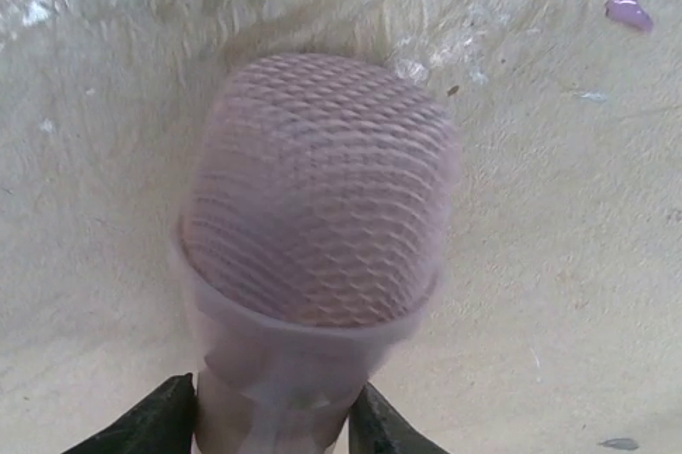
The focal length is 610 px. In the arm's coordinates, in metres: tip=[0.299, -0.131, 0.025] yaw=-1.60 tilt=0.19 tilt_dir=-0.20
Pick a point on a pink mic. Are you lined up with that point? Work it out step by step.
Pink mic: at (317, 212)
Spot straight below the gripper: (270, 386)
Error right in the picture: about 0.008 m
Error up in the picture: about 0.055 m
Picture right, in the arm's axes = (cos(yaw), sin(yaw)) = (cos(-1.60), sin(-1.60)) = (-0.029, -1.000)
Picture up, in the arm's axes = (-sin(yaw), cos(yaw)) = (1.000, -0.029)
Move = error right * picture right + error up * picture up = 0.008 * (-0.029, -1.000) + 0.055 * (1.000, -0.029) = (0.055, -0.010) m
New position = tip + move = (0.299, -0.131) + (0.055, -0.010) = (0.354, -0.141) m
Length of the move = sqrt(0.055^2 + (-0.010)^2) = 0.056 m
Lined up (within 0.02 m)? 0.056 >= 0.02, so no
